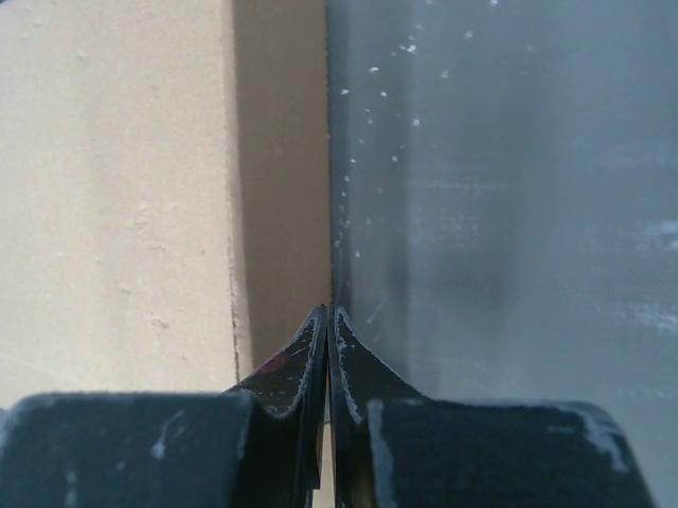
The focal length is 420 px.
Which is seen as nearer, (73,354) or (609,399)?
(609,399)

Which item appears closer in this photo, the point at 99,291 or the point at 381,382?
the point at 381,382

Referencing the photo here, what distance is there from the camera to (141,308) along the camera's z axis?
17.0cm

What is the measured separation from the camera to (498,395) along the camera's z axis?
0.555 ft

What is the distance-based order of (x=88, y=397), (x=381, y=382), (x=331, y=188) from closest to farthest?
(x=88, y=397), (x=381, y=382), (x=331, y=188)

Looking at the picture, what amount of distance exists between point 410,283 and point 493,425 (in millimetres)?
149

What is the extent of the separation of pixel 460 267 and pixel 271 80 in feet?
0.333

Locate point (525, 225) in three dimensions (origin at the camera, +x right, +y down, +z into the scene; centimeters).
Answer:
(7.0, -1.2, 15.5)

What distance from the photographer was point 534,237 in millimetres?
154

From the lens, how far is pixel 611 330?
0.480 ft

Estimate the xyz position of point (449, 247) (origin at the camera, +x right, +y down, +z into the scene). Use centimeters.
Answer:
(4.5, -0.4, 17.0)

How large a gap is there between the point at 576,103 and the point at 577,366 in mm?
95

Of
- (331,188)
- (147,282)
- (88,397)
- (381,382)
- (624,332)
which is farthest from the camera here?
(331,188)

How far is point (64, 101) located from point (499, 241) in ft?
0.623

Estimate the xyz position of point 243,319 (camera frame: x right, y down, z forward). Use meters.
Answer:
(-0.034, 0.022, 0.146)

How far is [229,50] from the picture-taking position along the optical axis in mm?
132

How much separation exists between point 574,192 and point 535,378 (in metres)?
0.073

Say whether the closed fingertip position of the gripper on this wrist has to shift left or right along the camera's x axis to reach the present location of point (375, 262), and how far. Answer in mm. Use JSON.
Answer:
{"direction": "right", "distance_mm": 20}

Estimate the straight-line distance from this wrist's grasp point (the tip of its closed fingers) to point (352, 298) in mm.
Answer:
48

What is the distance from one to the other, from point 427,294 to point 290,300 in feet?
0.192

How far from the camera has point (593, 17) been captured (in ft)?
0.444

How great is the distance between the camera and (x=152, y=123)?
0.152 metres

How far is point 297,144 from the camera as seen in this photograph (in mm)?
163

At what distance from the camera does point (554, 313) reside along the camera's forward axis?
15.5 cm

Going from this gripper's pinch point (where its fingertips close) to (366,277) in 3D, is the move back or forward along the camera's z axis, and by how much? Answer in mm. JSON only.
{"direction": "forward", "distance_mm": 41}

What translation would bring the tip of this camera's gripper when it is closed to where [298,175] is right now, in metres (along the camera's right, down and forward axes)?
(-0.012, -0.053, 0.016)

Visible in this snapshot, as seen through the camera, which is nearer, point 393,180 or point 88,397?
point 88,397
